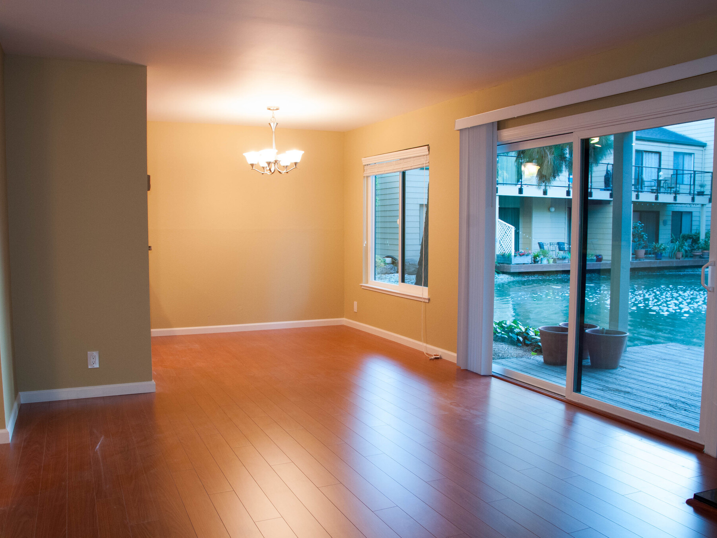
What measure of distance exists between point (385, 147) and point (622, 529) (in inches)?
192

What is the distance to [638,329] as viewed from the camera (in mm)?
3707

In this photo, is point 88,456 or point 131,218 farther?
point 131,218

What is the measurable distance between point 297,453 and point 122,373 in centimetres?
192

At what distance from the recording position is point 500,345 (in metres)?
5.01

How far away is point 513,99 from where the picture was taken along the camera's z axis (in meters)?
4.59

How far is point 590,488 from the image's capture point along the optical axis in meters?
2.75

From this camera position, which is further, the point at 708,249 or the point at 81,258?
the point at 81,258

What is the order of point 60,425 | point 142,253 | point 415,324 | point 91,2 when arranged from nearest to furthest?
point 91,2 → point 60,425 → point 142,253 → point 415,324

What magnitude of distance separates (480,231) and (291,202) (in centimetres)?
305

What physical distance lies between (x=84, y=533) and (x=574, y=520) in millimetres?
2103

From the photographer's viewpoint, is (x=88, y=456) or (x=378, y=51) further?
(x=378, y=51)

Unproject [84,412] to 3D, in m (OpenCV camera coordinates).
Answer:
(-1.93, 1.01, 3.95)

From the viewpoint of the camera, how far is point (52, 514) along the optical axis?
251cm

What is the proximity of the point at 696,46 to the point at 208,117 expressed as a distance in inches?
189

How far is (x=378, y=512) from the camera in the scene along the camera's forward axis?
2.53m

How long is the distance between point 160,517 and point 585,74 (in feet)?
12.5

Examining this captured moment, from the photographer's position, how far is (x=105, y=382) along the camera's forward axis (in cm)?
434

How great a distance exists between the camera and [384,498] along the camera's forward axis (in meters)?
2.66

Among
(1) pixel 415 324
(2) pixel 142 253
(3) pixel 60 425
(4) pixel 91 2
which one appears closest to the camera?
(4) pixel 91 2

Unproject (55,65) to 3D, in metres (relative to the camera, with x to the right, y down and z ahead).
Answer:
(-2.23, -1.49, 4.12)

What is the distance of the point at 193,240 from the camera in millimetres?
6719

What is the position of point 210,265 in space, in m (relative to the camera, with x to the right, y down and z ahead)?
(-1.80, -0.04, 6.82)
